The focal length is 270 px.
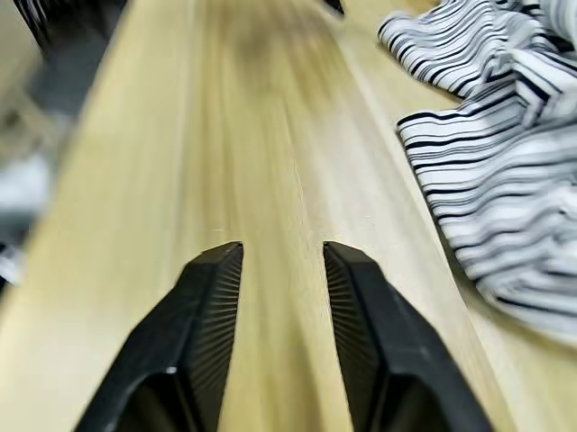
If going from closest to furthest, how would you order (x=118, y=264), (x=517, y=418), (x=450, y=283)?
1. (x=517, y=418)
2. (x=450, y=283)
3. (x=118, y=264)

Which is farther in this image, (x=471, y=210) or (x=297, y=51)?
(x=297, y=51)

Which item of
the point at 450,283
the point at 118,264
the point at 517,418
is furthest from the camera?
the point at 118,264

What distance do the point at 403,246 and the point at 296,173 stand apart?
0.079 meters

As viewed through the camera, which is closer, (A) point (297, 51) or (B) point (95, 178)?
(B) point (95, 178)

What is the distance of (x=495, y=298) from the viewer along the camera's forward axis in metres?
0.119

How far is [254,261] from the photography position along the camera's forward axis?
0.150 m

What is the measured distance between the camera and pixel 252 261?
15.0 centimetres

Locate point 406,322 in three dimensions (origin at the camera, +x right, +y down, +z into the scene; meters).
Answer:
(0.025, 0.020, 0.059)

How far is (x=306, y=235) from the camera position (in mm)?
153

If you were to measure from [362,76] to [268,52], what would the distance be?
0.100 m

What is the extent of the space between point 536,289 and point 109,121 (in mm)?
313

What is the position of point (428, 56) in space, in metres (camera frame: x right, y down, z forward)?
(0.110, -0.138, 0.215)

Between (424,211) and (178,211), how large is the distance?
147 millimetres

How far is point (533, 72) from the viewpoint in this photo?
0.470ft

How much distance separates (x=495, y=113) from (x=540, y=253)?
9.4cm

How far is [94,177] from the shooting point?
20.3cm

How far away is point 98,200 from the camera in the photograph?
19.0cm

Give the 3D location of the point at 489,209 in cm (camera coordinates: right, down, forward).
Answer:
(10.2, -1.2, 13.9)

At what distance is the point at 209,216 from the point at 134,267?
51mm

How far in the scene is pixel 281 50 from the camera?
0.850ft

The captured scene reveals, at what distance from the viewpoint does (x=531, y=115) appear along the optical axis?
0.144m

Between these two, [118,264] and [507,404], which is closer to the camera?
[507,404]
